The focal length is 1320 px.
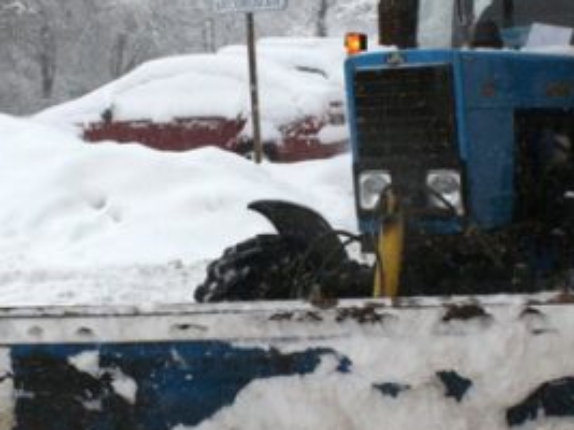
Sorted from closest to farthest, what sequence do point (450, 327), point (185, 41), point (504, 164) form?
1. point (450, 327)
2. point (504, 164)
3. point (185, 41)

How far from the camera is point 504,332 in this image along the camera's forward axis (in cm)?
358

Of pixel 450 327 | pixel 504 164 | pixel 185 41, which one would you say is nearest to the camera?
pixel 450 327

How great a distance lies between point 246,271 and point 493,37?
1254 millimetres

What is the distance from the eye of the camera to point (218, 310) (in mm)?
3702

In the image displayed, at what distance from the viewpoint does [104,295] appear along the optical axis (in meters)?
7.96

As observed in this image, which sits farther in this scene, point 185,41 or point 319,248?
point 185,41

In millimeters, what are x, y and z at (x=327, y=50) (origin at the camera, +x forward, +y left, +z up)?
(15124, -463, 1878)

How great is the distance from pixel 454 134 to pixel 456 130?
0.05 feet

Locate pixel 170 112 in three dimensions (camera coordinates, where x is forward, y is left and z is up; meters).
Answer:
(13.88, 1.23, 1.08)

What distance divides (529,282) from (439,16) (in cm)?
127

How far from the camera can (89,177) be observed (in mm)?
10554

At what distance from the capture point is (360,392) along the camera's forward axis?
144 inches

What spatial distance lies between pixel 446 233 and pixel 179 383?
1172 mm

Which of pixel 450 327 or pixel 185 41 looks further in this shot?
pixel 185 41

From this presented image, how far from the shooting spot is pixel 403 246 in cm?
444

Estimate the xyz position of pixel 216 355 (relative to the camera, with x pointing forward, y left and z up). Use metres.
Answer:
(3.72, 0.20, -0.40)

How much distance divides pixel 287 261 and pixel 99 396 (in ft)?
4.10

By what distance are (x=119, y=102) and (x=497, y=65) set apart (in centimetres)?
1023

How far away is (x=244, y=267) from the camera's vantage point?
481 centimetres

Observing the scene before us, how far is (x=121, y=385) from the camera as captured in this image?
379 centimetres

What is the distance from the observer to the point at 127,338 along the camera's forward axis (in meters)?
3.76

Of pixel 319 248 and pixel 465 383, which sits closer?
pixel 465 383
